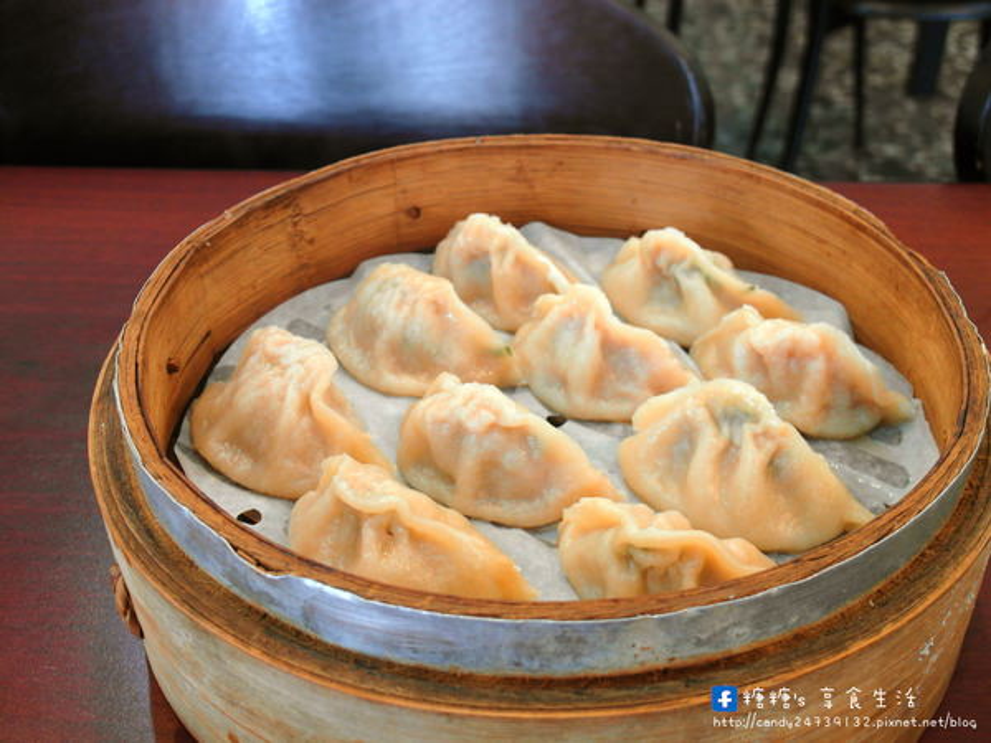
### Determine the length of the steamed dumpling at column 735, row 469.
Approx. 7.2 centimeters.

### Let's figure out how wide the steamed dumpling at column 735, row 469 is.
Approx. 4.1 centimeters.

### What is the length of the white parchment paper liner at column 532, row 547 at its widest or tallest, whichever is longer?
Approx. 22.1 centimeters.

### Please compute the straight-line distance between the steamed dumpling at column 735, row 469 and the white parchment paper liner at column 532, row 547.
Approx. 6.3 centimeters.

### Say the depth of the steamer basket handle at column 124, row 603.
Approx. 46.7 centimeters.

